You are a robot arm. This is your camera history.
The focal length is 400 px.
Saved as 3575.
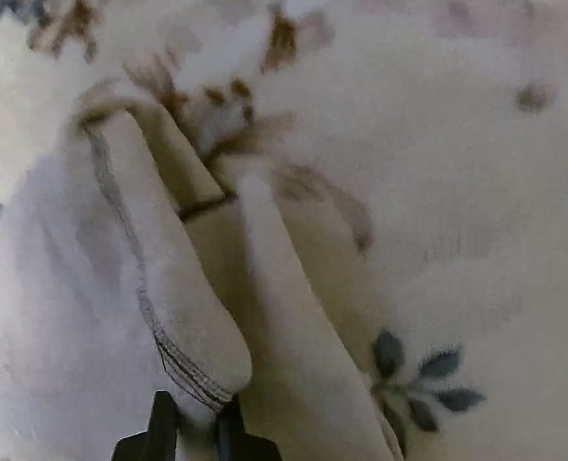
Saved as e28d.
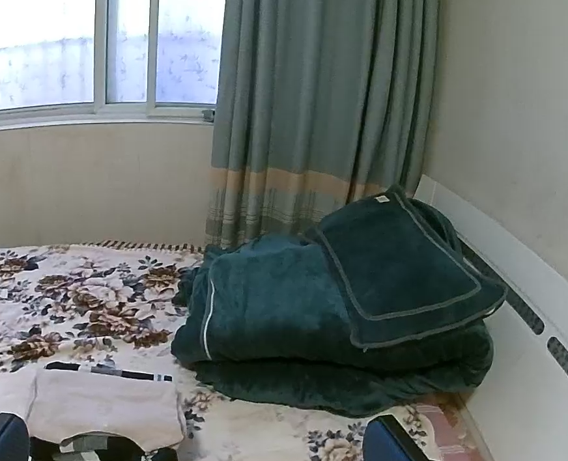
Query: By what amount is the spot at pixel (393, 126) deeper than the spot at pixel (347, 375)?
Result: Looks like 23.7 in.
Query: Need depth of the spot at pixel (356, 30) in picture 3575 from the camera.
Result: The depth is 5.7 in.
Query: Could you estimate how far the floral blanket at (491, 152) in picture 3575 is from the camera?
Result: Around 5.2 in.
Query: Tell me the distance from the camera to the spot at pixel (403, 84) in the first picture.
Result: Close to 5.6 in.
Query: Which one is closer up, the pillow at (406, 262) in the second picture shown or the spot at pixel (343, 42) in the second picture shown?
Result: The pillow at (406, 262) in the second picture shown sits closer.
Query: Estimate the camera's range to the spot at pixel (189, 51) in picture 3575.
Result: I'd estimate 6.6 in.
